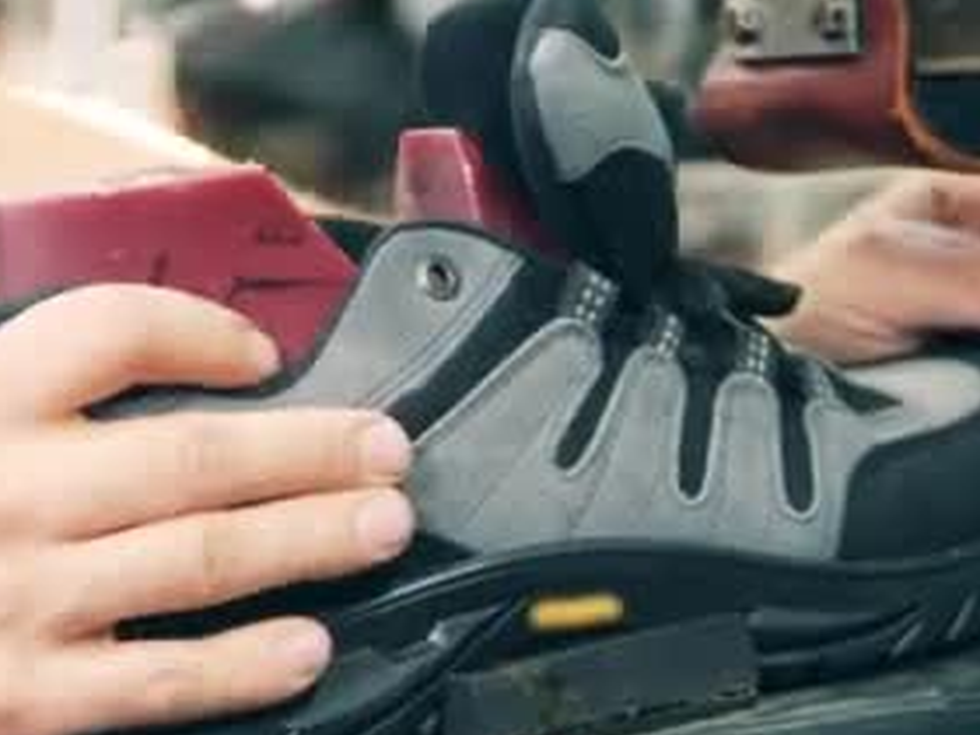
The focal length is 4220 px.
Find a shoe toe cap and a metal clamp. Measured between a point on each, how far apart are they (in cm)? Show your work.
Shoe toe cap: pixel (971, 470), depth ≈ 125.4 cm
Metal clamp: pixel (792, 22), depth ≈ 122.4 cm
Offset across the image ≈ 14.4 cm
Depth offset = 125.4 − 122.4 = 3.0 cm
Distance = √(offset across the image² + depth offset²) = √(14.4² + 3.0²) = 14.7 cm
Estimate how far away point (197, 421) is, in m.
1.122
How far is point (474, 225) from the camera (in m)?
1.184
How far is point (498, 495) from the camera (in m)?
1.157
